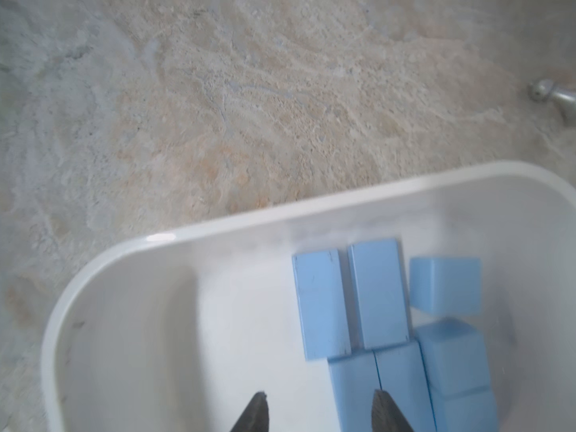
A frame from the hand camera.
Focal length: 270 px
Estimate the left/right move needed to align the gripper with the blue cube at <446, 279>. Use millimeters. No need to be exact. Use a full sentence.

Lining my fingers up with the blue cube at <446, 279> takes a sideways move of 70 mm to the right.

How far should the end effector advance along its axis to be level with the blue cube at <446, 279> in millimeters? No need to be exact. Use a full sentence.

The approach-axis offset between the TCP and the blue cube at <446, 279> is 66 mm.

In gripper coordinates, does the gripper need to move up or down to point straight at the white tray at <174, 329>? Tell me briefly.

You'd move down.

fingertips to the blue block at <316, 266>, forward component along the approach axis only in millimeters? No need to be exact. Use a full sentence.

Along where the gripper points, the separation between its tips and the blue block at <316, 266> is 75 mm.

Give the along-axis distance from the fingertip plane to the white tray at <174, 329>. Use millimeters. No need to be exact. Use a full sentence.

To be level with the white tray at <174, 329>, the gripper must still advance 70 mm.

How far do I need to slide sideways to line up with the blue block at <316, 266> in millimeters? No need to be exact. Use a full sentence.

Taken left-right from the claw, the blue block at <316, 266> is located 3 mm to the left.

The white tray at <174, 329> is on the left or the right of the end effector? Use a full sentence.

Compared with the jaws, the white tray at <174, 329> is off to the left.

